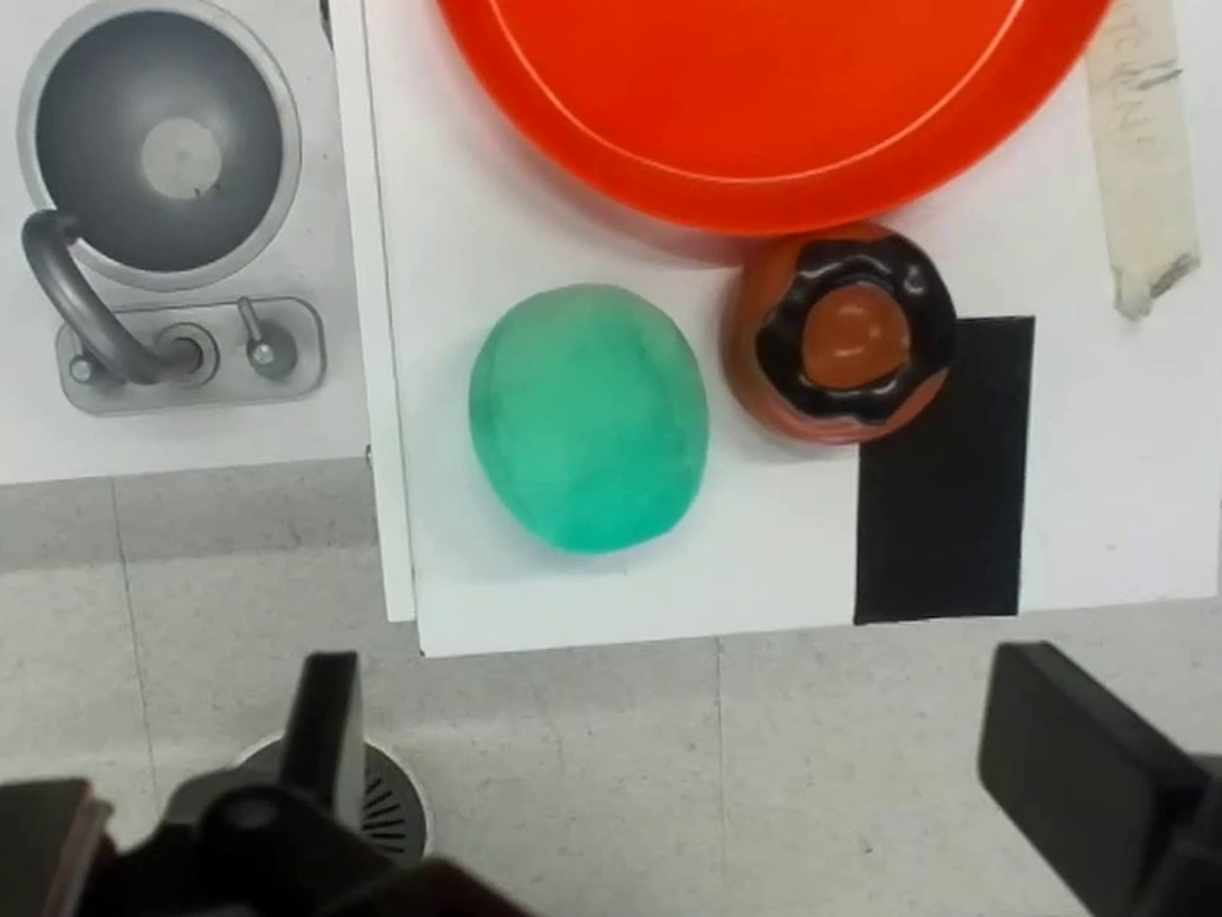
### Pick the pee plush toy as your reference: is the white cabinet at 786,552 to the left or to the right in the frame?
Right.

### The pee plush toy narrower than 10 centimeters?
Yes.

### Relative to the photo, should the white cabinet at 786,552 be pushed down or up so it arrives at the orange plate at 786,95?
Up.

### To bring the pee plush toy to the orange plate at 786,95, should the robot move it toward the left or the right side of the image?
Right.

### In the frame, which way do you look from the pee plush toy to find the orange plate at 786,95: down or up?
Up.

